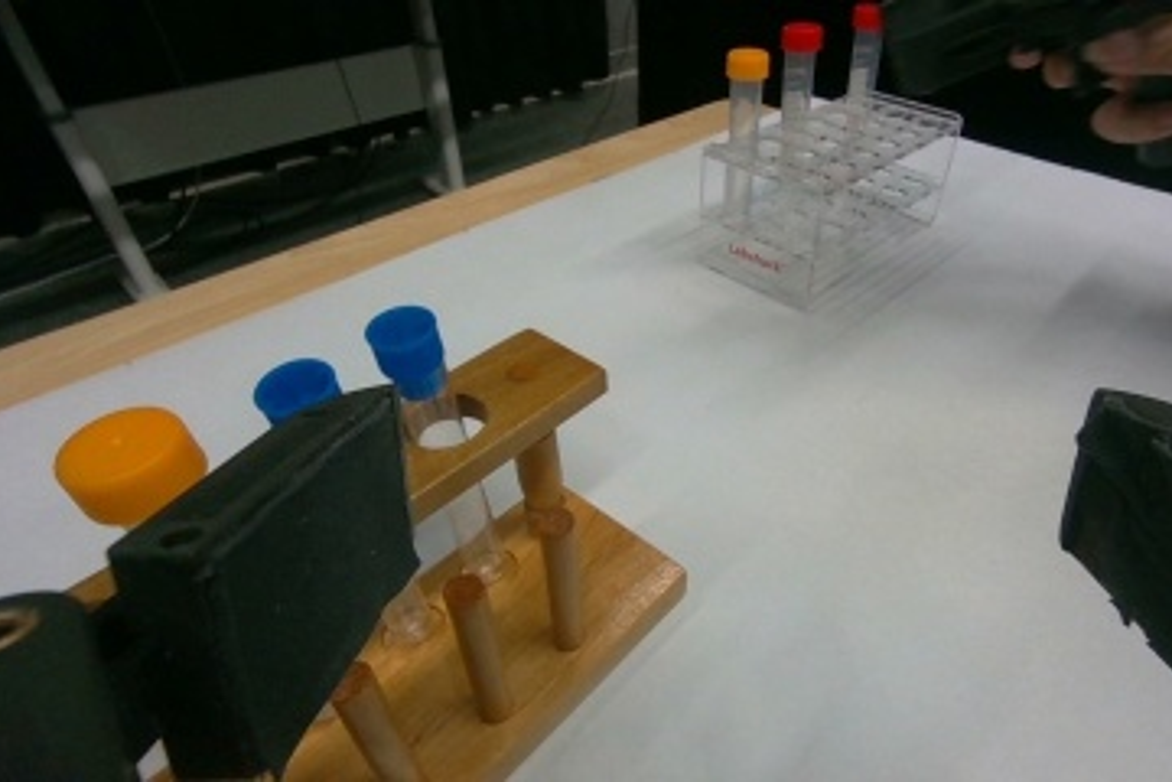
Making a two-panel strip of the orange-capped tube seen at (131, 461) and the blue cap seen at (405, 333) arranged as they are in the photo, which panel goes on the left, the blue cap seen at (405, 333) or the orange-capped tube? the orange-capped tube
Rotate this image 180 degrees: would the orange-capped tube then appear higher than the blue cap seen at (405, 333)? yes
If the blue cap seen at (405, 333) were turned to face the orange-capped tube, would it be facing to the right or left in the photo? left
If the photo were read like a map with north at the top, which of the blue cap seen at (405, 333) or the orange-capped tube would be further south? the orange-capped tube
